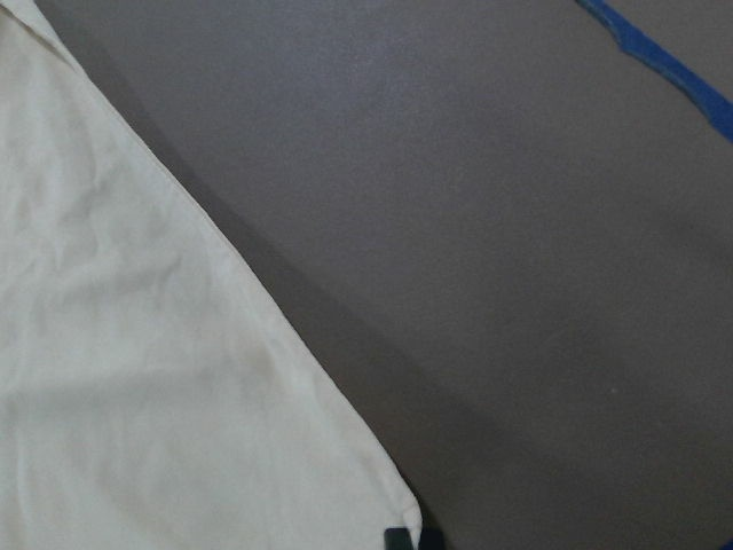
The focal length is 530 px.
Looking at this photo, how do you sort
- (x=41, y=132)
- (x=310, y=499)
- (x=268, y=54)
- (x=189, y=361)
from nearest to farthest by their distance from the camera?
(x=310, y=499) → (x=189, y=361) → (x=268, y=54) → (x=41, y=132)

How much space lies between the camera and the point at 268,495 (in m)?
0.194

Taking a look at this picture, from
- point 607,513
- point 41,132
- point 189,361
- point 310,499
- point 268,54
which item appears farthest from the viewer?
point 41,132

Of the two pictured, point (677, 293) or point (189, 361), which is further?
point (189, 361)

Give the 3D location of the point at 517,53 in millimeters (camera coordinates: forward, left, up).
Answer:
(202, -57, 84)

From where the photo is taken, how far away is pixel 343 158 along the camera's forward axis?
0.214 metres

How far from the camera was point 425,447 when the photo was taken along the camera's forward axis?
0.602 ft

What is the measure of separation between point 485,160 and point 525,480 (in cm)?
11.3

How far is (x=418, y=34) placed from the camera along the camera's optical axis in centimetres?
21.5

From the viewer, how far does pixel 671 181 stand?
0.583 ft

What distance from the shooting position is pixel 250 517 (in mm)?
194

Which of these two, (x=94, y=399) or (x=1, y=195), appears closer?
(x=94, y=399)

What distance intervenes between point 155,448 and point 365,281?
0.108 m

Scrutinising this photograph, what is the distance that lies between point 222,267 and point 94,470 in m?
0.098

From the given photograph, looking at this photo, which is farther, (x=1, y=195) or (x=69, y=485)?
(x=1, y=195)

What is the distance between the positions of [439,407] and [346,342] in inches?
1.63

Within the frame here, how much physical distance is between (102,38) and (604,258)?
0.839 ft

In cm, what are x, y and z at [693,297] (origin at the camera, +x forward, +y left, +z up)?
(16.9, -10.4, -0.8)

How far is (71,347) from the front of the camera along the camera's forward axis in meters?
0.232

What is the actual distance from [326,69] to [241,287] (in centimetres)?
9.8

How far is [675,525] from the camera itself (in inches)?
6.26

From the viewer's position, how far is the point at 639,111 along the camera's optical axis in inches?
7.28

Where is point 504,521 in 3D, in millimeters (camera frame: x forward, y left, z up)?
(172, -44, -81)
